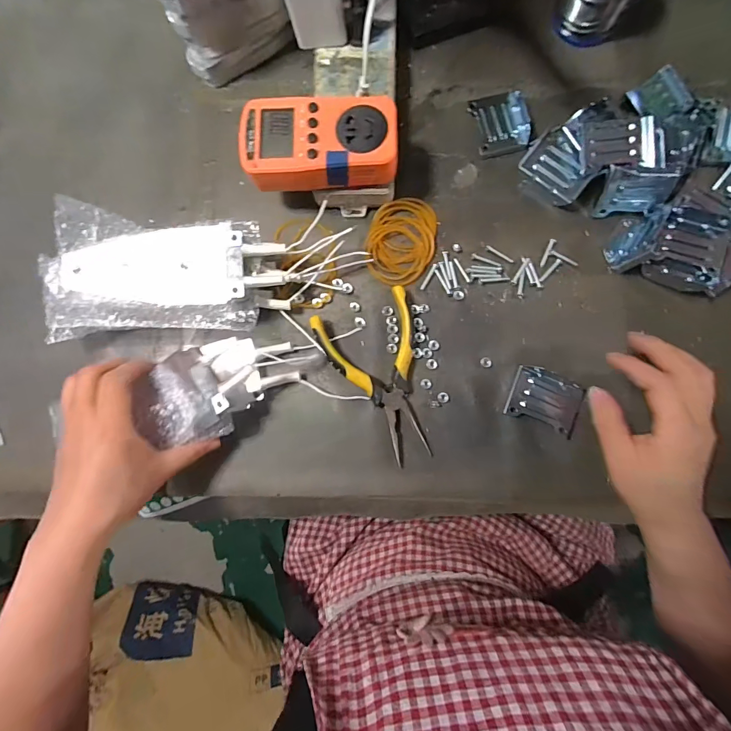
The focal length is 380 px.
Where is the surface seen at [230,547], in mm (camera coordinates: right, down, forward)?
(-383, 515, 1088)

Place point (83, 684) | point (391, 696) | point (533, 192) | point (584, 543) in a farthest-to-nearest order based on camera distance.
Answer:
point (584, 543) → point (533, 192) → point (83, 684) → point (391, 696)

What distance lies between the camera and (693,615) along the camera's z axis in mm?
283

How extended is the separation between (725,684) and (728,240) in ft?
1.176

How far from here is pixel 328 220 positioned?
37.1 cm

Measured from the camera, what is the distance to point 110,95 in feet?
1.318

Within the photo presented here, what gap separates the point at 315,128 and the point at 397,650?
385 mm

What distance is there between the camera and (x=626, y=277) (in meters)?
0.352

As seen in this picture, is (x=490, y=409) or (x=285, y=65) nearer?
(x=490, y=409)

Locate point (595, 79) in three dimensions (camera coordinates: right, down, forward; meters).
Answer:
(0.227, -0.282, 0.380)

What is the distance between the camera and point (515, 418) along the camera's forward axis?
33.8cm

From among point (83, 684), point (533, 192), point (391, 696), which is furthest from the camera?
point (533, 192)

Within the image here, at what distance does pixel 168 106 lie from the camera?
1.306ft

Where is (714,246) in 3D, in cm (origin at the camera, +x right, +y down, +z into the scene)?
(29.8, -10.2, 32.8)

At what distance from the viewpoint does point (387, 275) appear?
0.362 metres

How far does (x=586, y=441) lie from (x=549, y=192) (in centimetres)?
22.8

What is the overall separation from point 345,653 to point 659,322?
380 mm

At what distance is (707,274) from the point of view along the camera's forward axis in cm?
32.8

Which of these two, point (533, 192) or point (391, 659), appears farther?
point (533, 192)

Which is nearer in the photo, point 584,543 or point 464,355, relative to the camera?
point 464,355

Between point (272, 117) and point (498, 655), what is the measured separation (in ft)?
1.394

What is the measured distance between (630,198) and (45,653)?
0.580 meters

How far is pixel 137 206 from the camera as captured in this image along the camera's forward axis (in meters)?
0.382
